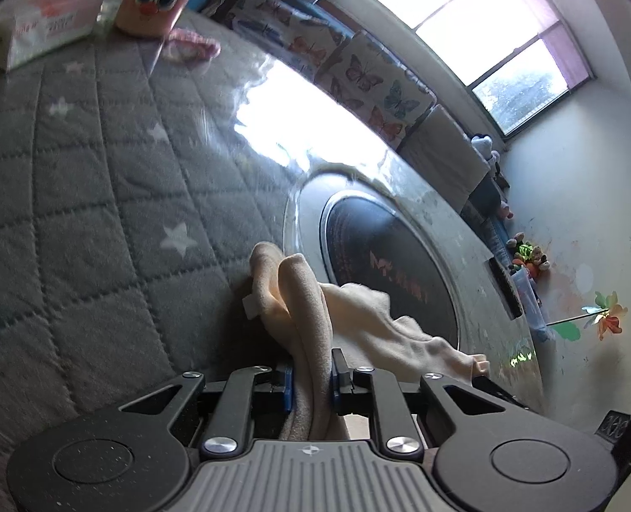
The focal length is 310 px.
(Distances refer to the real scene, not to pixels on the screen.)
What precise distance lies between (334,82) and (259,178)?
5.033 feet

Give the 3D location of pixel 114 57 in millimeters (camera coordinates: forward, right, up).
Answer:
(215, -196, 202)

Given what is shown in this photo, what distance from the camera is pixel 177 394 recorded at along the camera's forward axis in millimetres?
75

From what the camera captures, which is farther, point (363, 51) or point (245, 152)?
point (363, 51)

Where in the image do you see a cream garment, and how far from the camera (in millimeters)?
(365,317), 200 millimeters

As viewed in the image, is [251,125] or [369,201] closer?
[251,125]

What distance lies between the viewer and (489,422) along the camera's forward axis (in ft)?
0.192

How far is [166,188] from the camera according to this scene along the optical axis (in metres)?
0.188

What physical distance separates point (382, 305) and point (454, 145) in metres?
1.871

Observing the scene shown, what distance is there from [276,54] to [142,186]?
144.3 cm

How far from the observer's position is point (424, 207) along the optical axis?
51.8 cm

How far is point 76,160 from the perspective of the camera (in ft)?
0.488

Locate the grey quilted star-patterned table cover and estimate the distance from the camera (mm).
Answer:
(78,203), 140 mm

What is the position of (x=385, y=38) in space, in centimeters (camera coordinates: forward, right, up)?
(194.3, 53.6, 169.8)

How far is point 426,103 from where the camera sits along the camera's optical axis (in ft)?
5.187

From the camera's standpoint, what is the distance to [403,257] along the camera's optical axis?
0.366 metres

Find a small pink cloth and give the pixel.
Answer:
(188, 48)

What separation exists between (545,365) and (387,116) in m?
1.679

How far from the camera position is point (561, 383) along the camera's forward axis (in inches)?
46.91

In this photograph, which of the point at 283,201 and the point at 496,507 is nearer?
the point at 496,507
